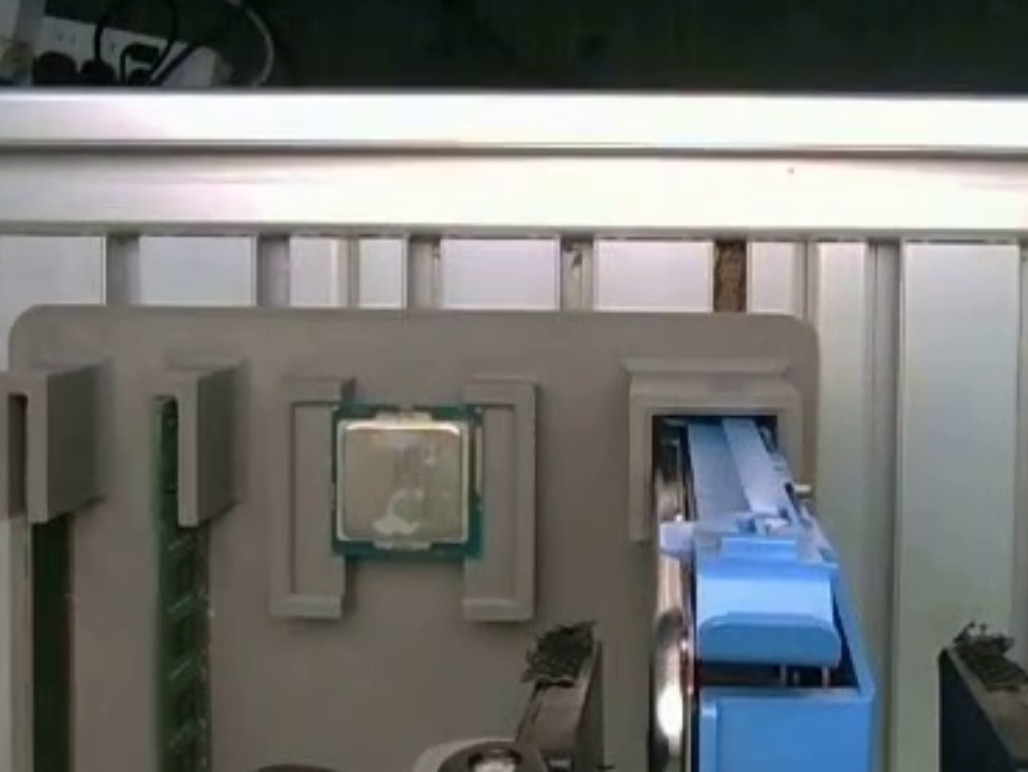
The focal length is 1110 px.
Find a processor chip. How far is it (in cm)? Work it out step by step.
Location: (402, 461)
Opposite edges: (406, 408), (406, 553)
Span in the image = 553 - 408 = 145 px
Actual span ~ 3.6 cm
Depth = focal length * actual span / span in the image = 1110 * 3.6 / 145 = 27.6 cm
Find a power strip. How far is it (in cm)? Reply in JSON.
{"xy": [20, 26], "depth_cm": 108.9}
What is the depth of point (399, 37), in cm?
109.5
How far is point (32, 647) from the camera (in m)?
0.27
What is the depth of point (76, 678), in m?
0.28
